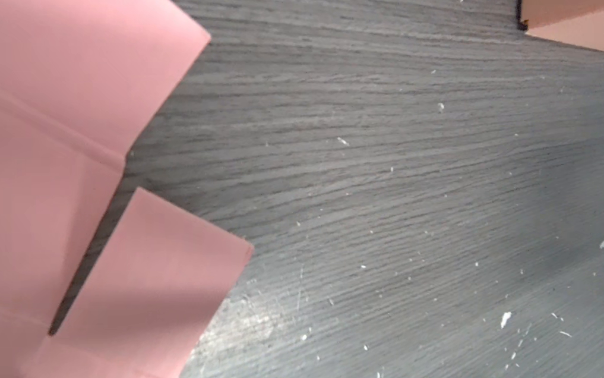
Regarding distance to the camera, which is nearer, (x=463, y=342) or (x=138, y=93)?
(x=138, y=93)

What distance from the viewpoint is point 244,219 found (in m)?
0.130

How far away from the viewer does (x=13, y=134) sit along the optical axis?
0.079 meters

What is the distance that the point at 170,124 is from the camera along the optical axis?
0.110 metres

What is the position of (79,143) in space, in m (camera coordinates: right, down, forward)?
(-0.054, -0.010, 0.088)

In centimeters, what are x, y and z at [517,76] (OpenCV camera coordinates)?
(10.9, -5.4, 23.0)

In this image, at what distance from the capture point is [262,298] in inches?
5.44

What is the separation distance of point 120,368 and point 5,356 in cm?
2.8

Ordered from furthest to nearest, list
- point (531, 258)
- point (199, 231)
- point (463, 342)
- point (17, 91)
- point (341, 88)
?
point (531, 258) → point (463, 342) → point (341, 88) → point (199, 231) → point (17, 91)

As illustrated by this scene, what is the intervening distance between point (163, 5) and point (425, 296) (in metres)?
0.163

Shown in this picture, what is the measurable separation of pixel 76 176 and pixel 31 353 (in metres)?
0.042

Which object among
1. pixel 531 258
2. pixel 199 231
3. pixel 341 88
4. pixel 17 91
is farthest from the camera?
pixel 531 258

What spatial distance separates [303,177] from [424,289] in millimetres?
90

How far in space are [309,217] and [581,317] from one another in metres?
0.272

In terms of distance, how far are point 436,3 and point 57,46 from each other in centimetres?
15.4

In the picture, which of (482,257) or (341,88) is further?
(482,257)

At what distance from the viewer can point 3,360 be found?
83 millimetres

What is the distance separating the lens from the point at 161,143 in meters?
0.109

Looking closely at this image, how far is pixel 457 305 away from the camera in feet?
0.710

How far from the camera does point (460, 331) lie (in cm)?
22.2

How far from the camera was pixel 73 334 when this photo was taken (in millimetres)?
92

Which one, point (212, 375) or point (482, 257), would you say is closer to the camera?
point (212, 375)

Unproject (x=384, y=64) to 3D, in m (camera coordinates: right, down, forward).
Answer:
(0.031, -0.045, 0.164)
